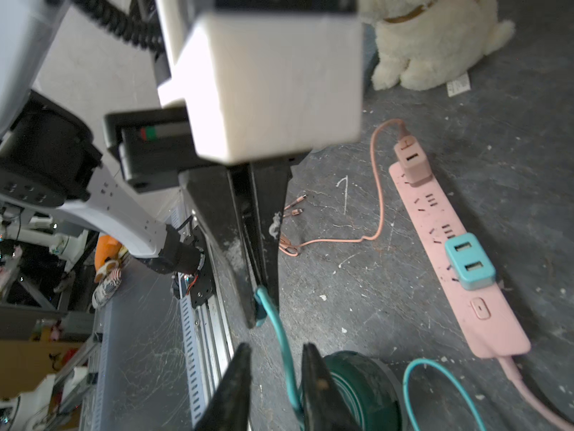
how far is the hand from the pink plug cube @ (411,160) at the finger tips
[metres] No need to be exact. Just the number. 0.27
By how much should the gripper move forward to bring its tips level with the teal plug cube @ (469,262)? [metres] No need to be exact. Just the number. 0.12
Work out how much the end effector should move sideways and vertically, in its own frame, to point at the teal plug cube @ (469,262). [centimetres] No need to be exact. right by 17, down by 5
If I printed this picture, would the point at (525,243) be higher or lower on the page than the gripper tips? higher
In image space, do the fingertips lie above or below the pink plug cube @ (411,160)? below
